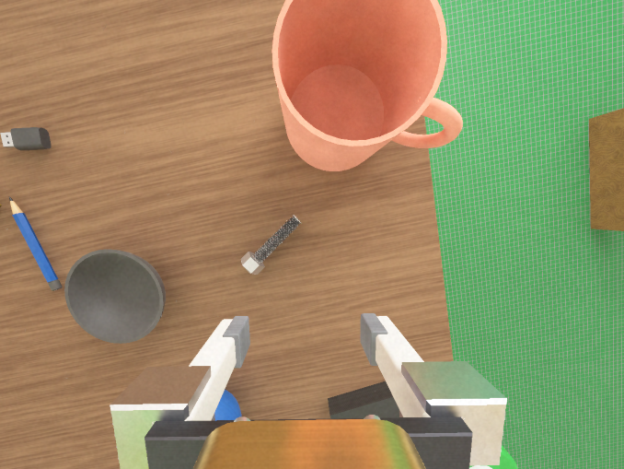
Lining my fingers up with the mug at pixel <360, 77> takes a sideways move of 4.9 centimetres to the right.
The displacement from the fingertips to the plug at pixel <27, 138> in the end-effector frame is 24.6 centimetres to the left, 12.8 centimetres up and 10.1 centimetres forward.
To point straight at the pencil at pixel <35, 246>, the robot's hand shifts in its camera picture up.
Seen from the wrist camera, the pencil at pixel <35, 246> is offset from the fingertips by 25.9 centimetres to the left.
